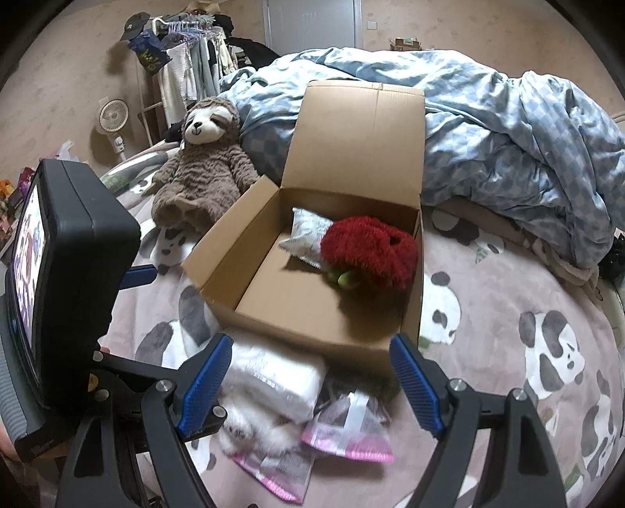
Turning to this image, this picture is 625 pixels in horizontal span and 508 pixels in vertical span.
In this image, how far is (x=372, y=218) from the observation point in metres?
0.375

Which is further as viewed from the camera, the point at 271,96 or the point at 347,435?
the point at 271,96

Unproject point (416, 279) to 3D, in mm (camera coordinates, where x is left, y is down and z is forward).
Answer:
(-127, 11, 265)

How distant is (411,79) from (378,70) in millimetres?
82

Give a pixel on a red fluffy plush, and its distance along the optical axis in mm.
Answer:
[369,252], 249 mm

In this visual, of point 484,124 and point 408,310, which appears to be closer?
point 408,310

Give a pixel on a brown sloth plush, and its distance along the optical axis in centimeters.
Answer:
[205, 168], 37.4 centimeters

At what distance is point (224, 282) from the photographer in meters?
0.296

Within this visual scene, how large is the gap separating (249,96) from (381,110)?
0.257 meters

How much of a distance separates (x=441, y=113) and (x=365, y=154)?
8.08 inches

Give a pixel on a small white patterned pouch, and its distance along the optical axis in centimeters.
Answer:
(307, 235), 34.7 centimeters

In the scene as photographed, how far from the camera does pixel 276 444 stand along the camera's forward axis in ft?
0.640

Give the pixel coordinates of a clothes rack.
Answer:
(184, 67)

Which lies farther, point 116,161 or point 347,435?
point 116,161

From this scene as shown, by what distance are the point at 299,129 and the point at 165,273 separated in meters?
0.353

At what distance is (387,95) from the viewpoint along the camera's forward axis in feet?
1.097

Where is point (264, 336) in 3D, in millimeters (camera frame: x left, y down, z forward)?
(50, 72, 252)

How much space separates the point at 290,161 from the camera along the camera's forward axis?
384 millimetres

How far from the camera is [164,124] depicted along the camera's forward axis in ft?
4.245

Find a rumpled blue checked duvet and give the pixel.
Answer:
[508, 125]

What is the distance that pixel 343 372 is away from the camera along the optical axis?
0.913ft

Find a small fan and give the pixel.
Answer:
(113, 117)

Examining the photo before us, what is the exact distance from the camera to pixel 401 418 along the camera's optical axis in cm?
23.3
